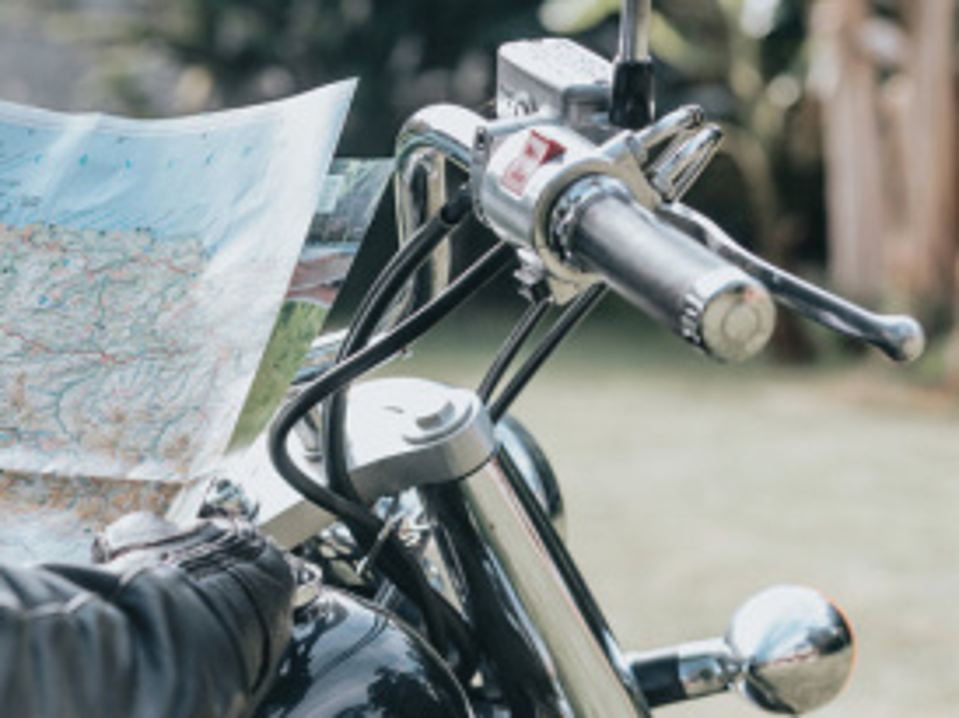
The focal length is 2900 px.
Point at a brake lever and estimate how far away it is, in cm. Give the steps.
Location: (803, 292)
Edges: (656, 208), (918, 355)
Size in the image = √((918 − 656)² + (355 − 208)²) = 300 px
Physical size ≈ 13.8 cm
Depth = focal length × physical size ÷ size in the image = 2900 × 13.8 ÷ 300 = 133.4 cm
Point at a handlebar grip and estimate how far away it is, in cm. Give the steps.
Location: (666, 271)
Edges: (568, 201), (768, 341)
Size in the image = √((768 − 568)² + (341 − 201)²) = 244 px
Physical size ≈ 10.6 cm
Depth = focal length × physical size ÷ size in the image = 2900 × 10.6 ÷ 244 = 126.0 cm
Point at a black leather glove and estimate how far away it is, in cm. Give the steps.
Location: (218, 579)
Edges: (127, 516), (288, 628)
Size in the image = √((288 − 127)² + (628 − 516)²) = 196 px
Physical size ≈ 9.1 cm
Depth = focal length × physical size ÷ size in the image = 2900 × 9.1 ÷ 196 = 134.6 cm
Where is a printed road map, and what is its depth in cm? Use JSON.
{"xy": [40, 288], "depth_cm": 151.7}
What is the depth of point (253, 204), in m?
1.48
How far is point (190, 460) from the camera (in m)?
1.46
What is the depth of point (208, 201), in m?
1.50
